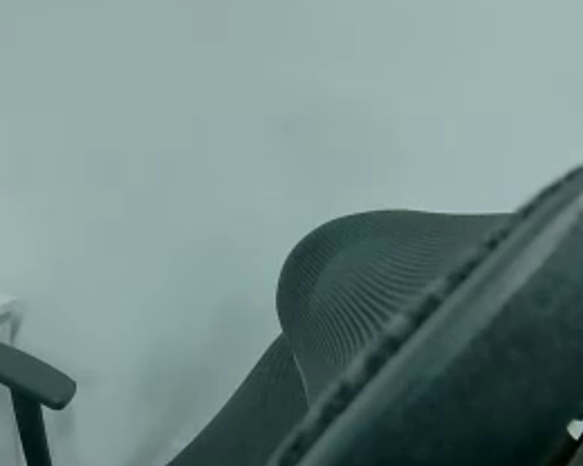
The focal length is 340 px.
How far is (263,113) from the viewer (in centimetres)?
74.1

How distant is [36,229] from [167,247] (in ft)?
1.067

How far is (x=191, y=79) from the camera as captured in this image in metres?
0.719

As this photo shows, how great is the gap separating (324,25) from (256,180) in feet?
1.262

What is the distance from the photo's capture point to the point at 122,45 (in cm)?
69.5

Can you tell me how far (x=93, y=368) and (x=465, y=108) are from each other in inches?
43.90

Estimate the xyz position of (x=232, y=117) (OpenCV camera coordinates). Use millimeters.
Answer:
(-123, -251, 734)

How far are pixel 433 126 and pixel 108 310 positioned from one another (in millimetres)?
873

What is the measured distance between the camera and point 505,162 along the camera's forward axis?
81.1cm

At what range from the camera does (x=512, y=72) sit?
804mm

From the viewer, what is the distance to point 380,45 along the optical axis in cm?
76.2

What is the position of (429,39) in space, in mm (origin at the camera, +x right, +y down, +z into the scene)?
(325, -471, 775)

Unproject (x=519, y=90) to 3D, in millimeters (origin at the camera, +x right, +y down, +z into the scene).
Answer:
(580, -391, 809)

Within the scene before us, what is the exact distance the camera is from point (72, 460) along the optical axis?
70.5cm

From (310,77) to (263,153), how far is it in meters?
0.199

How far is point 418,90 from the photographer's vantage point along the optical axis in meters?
0.776

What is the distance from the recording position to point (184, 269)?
73.4 centimetres

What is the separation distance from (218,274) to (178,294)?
105 millimetres
